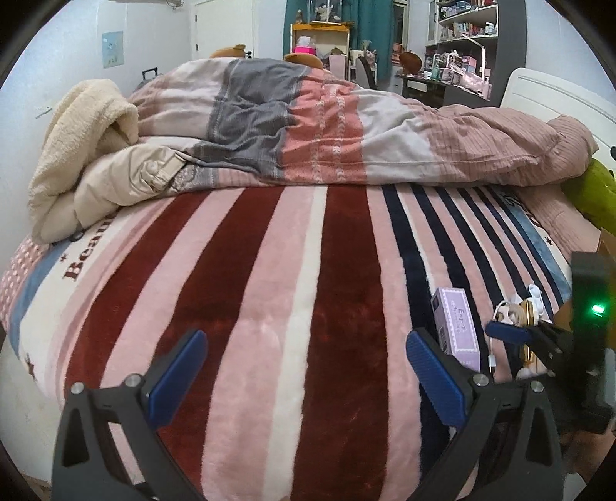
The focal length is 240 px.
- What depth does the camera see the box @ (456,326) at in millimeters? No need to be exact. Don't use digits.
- One hundred ninety-five millimetres
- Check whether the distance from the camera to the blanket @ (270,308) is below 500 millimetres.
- Yes
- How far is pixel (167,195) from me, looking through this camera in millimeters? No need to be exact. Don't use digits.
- Three hundred seventy-six millimetres
